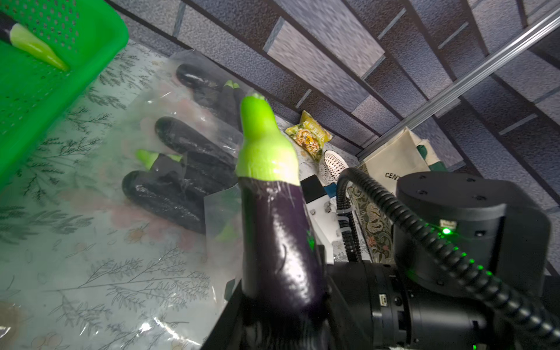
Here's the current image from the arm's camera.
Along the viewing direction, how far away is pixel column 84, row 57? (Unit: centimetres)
28.7 centimetres
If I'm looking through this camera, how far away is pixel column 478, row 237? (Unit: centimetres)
10.5 centimetres
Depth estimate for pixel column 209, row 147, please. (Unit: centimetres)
33.0 centimetres
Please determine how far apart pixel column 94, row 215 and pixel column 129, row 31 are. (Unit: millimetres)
391 millimetres
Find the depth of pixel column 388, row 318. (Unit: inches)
5.2 inches
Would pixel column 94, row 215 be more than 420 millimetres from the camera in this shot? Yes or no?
no
